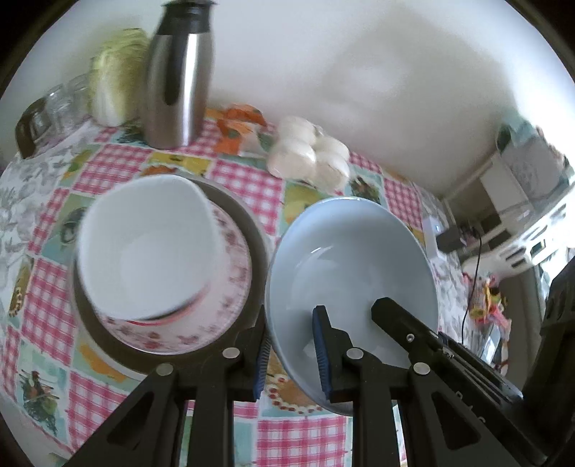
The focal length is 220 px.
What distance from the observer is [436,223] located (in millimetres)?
462

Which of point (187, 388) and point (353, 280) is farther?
point (353, 280)

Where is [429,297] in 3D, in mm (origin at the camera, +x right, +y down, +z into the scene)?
(95, 31, 127)

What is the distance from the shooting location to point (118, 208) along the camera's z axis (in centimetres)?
14.1

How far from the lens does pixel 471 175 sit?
0.508m

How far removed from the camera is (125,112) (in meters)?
0.269

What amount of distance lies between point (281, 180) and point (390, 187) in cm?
29.1

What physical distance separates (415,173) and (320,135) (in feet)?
1.273

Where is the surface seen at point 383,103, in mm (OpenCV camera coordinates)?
(220, -354, 401)

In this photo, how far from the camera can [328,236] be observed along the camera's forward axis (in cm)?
13.7

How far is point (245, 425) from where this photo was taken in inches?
7.66

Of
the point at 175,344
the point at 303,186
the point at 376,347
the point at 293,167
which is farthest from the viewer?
the point at 303,186

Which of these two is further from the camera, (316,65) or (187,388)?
(316,65)

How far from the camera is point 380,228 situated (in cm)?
13.8

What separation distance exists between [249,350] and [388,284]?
10.7 cm

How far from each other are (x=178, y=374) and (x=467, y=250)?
73.6 centimetres

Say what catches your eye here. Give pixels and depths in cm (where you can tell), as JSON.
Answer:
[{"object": "pale blue bowl", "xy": [350, 266], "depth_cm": 14.5}, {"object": "white bowl", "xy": [147, 248]}]

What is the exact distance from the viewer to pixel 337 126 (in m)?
0.476
